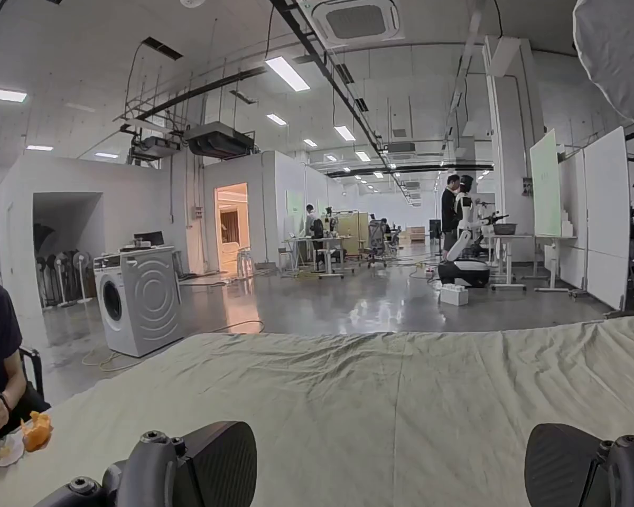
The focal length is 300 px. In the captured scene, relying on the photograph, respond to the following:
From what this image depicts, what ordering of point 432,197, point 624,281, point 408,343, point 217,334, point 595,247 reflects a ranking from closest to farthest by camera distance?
1. point 408,343
2. point 217,334
3. point 624,281
4. point 595,247
5. point 432,197

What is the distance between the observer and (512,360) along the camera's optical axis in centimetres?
62.5

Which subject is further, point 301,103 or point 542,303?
point 301,103

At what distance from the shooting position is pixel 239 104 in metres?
7.007

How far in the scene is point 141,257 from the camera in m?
2.299

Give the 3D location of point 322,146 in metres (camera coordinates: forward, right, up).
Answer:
(8.107, 0.056, 2.972)

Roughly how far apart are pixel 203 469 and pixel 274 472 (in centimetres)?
42.3

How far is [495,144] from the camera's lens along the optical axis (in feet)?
17.191

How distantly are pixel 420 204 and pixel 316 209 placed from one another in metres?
2.643

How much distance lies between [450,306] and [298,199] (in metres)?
5.799

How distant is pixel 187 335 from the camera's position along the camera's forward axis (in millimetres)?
2703

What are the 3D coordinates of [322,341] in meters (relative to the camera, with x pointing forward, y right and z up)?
(0.979, 0.012, -0.293)

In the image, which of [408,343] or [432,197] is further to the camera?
[432,197]

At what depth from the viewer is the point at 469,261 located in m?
3.702

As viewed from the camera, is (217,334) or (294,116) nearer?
(217,334)

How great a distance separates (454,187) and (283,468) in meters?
4.353

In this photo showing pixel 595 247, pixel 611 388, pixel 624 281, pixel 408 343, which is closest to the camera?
pixel 611 388

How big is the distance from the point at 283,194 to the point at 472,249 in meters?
4.975

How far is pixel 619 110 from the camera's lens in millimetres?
727

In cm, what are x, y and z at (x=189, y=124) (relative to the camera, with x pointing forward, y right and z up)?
(686.9, -329.6, 320.5)

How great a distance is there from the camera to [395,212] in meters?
7.226

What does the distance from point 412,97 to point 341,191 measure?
307.2cm

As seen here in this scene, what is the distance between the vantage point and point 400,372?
685mm
